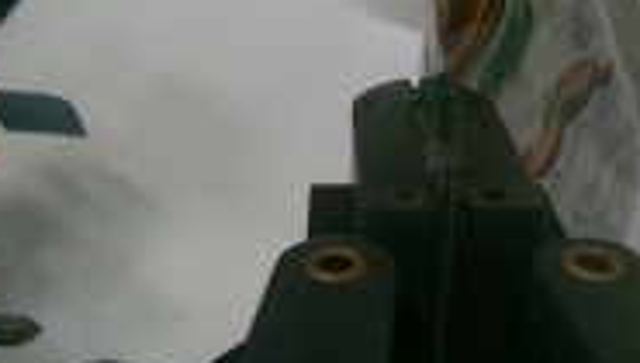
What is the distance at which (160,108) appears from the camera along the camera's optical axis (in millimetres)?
408

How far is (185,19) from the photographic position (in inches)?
16.94

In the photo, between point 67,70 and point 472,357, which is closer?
point 472,357

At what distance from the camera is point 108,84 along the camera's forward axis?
0.443m

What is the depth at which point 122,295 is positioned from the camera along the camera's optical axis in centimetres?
36.7

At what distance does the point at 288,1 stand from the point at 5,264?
212mm

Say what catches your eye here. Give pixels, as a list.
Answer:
- pouch (520, 12)

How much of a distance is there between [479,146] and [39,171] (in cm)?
39.7

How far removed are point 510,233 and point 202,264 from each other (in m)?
0.279

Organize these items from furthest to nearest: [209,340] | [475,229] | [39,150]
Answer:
[39,150] → [209,340] → [475,229]

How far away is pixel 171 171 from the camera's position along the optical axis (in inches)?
15.07

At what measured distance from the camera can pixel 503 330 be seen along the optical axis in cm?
8.2

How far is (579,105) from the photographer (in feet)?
0.471

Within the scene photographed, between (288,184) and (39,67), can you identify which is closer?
(288,184)

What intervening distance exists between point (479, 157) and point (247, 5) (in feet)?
1.096

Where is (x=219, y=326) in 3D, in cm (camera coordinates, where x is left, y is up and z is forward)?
(4.2, -6.0, 32.7)

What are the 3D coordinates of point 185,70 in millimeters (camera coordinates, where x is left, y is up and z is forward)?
(73, 61, 410)

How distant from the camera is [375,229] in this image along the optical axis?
0.080 m
